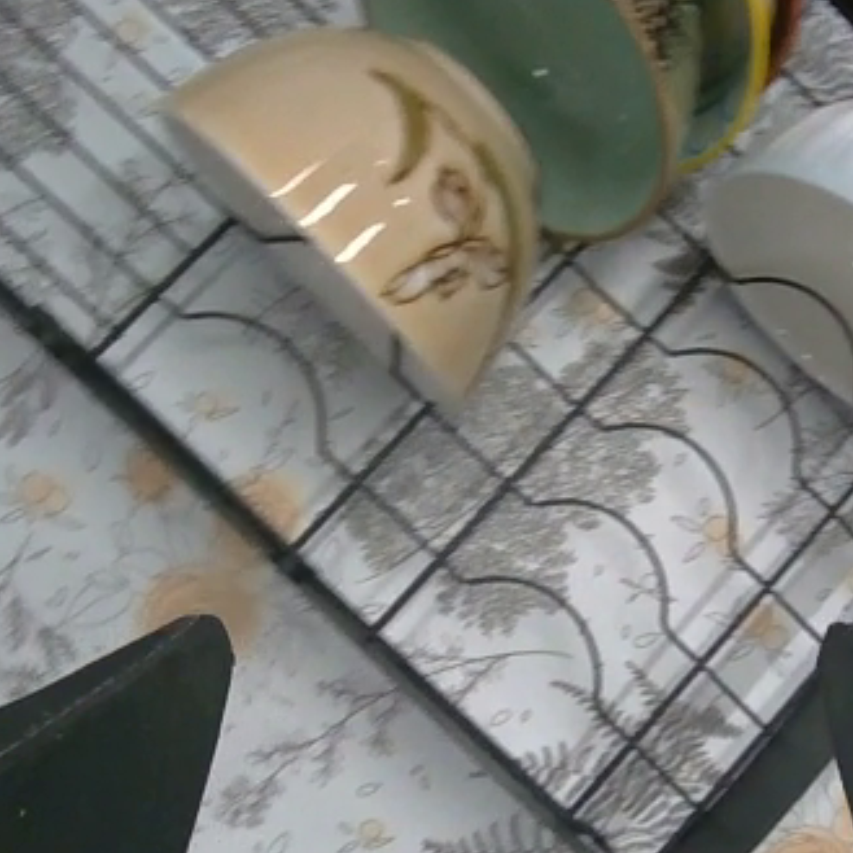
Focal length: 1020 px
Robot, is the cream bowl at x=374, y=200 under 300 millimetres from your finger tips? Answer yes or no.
yes

